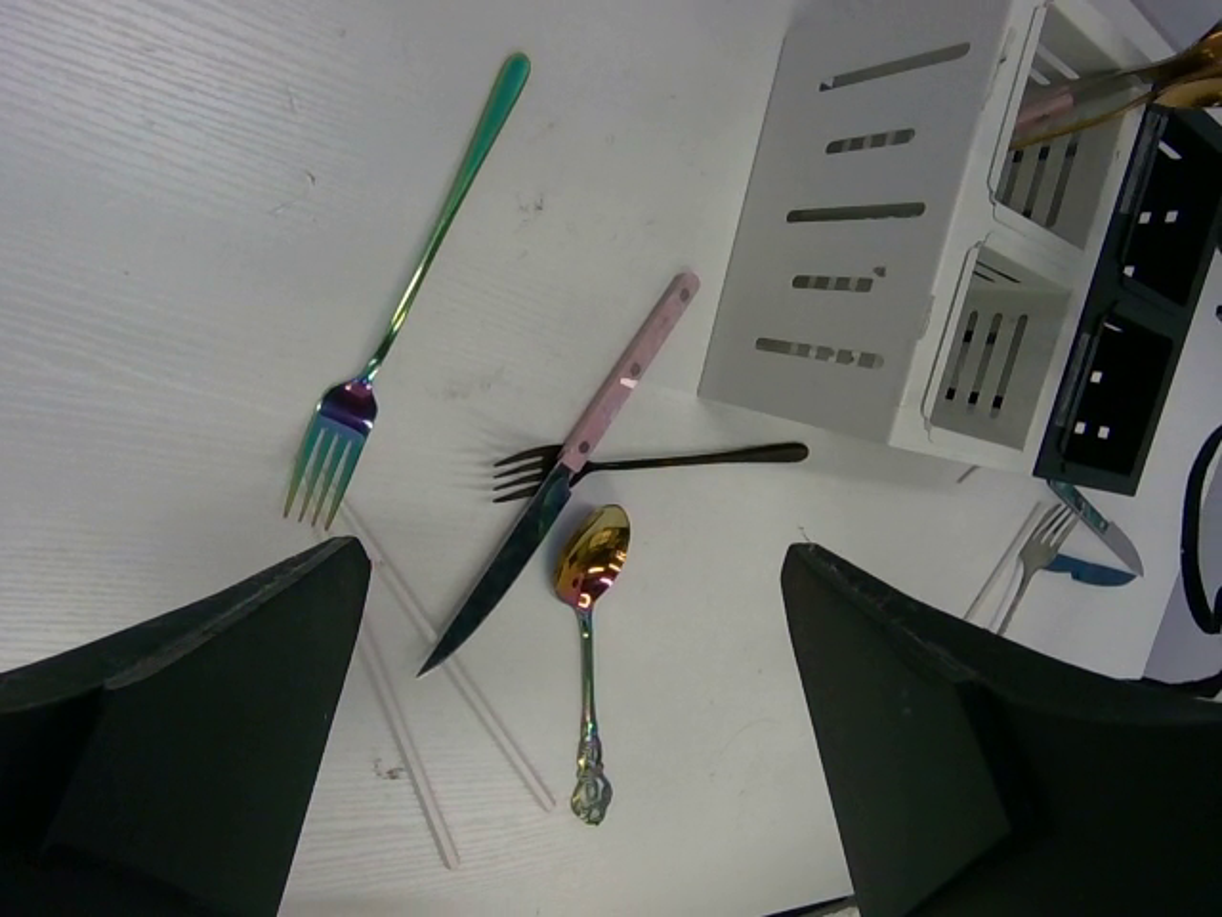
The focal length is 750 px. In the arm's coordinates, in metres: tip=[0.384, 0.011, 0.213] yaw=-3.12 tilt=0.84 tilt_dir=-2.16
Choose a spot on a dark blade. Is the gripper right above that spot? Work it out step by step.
Dark blade: at (571, 461)
Where the gripper would land: (341, 423)
Offset right in the picture ≈ 0.104 m
Offset up in the picture ≈ -0.027 m
Picture right, in the arm's axes = (cos(yaw), sin(yaw)) = (cos(-3.12), sin(-3.12)) = (-1.000, -0.022)
Picture up, in the arm's axes = (-sin(yaw), cos(yaw)) = (0.022, -1.000)
Move = offset right * picture right + offset up * picture up = 0.104 * (-1.000, -0.022) + (-0.027) * (0.022, -1.000) = (-0.105, 0.025) m
New position = tip + move = (0.384, 0.011) + (-0.105, 0.025) = (0.279, 0.036) m
Distance to move = sqrt((-0.105)^2 + 0.025^2) = 0.108 m
Lined up (within 0.02 m)? 0.108 >= 0.02, so no
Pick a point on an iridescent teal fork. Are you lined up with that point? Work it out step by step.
Iridescent teal fork: at (413, 289)
Where the gripper would land: (341, 423)
Offset right in the picture ≈ 0.032 m
Offset up in the picture ≈ 0.053 m
Picture right, in the arm's axes = (cos(yaw), sin(yaw)) = (cos(-3.12), sin(-3.12)) = (-1.000, -0.022)
Picture up, in the arm's axes = (-sin(yaw), cos(yaw)) = (0.022, -1.000)
Move = offset right * picture right + offset up * picture up = 0.032 * (-1.000, -0.022) + 0.053 * (0.022, -1.000) = (-0.031, -0.054) m
New position = tip + move = (0.384, 0.011) + (-0.031, -0.054) = (0.353, -0.043) m
Distance to move = sqrt((-0.031)^2 + (-0.054)^2) = 0.062 m
Lined up (within 0.02 m)? 0.062 >= 0.02, so no
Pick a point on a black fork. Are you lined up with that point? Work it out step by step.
Black fork: at (659, 461)
Where the gripper would land: (341, 423)
Offset right in the picture ≈ 0.160 m
Offset up in the picture ≈ -0.033 m
Picture right, in the arm's axes = (cos(yaw), sin(yaw)) = (cos(-3.12), sin(-3.12)) = (-1.000, -0.022)
Picture up, in the arm's axes = (-sin(yaw), cos(yaw)) = (0.022, -1.000)
Move = offset right * picture right + offset up * picture up = 0.160 * (-1.000, -0.022) + (-0.033) * (0.022, -1.000) = (-0.161, 0.029) m
New position = tip + move = (0.384, 0.011) + (-0.161, 0.029) = (0.223, 0.040) m
Distance to move = sqrt((-0.161)^2 + 0.029^2) = 0.164 m
Lined up (within 0.02 m)? 0.164 >= 0.02, so no
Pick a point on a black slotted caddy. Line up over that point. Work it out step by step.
Black slotted caddy: at (1146, 289)
Where the gripper would land: (341, 423)
Offset right in the picture ≈ 0.350 m
Offset up in the picture ≈ 0.055 m
Picture right, in the arm's axes = (cos(yaw), sin(yaw)) = (cos(-3.12), sin(-3.12)) = (-1.000, -0.022)
Picture up, in the arm's axes = (-sin(yaw), cos(yaw)) = (0.022, -1.000)
Move = offset right * picture right + offset up * picture up = 0.350 * (-1.000, -0.022) + 0.055 * (0.022, -1.000) = (-0.349, -0.063) m
New position = tip + move = (0.384, 0.011) + (-0.349, -0.063) = (0.035, -0.052) m
Distance to move = sqrt((-0.349)^2 + (-0.063)^2) = 0.355 m
Lined up before the move (within 0.02 m)? 0.355 >= 0.02, so no
